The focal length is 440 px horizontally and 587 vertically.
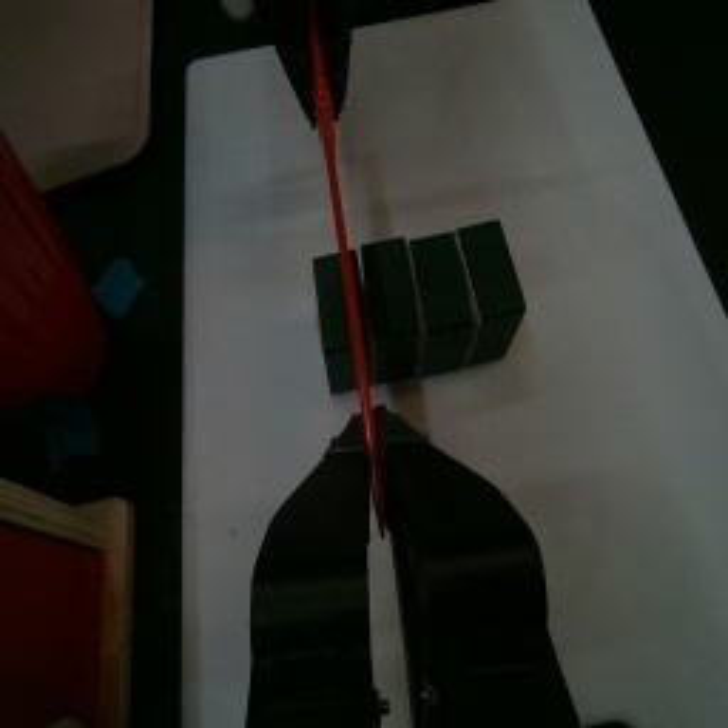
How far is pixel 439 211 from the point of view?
0.23 meters

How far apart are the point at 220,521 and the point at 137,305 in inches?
3.83

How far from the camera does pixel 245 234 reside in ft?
0.74

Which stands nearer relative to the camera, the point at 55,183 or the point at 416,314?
the point at 416,314

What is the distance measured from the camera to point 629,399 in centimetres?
19.0

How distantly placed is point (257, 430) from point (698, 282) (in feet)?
0.69

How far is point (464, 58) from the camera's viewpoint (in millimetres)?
258

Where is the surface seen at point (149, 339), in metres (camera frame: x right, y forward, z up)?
(-0.106, 0.212, 0.009)

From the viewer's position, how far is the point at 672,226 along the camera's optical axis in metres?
0.21

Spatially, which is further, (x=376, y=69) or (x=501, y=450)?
(x=376, y=69)

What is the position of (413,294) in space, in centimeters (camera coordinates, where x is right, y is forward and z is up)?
(1.8, 17.0, 2.1)

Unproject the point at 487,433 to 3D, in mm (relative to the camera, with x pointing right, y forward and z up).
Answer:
(53, 190, -22)

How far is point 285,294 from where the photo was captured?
0.703 feet

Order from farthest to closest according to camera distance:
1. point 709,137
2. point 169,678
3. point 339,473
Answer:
point 709,137
point 169,678
point 339,473

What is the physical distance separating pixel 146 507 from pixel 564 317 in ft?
0.65

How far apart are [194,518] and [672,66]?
31.3 centimetres

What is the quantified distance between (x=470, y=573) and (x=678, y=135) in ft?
0.83

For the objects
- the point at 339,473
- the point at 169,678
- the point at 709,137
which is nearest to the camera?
the point at 339,473

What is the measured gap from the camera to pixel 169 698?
6.44 inches

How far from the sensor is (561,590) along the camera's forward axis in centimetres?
17.0

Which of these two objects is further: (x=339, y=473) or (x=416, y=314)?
(x=416, y=314)

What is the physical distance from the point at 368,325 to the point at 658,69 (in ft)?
0.73

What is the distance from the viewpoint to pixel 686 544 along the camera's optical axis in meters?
0.17
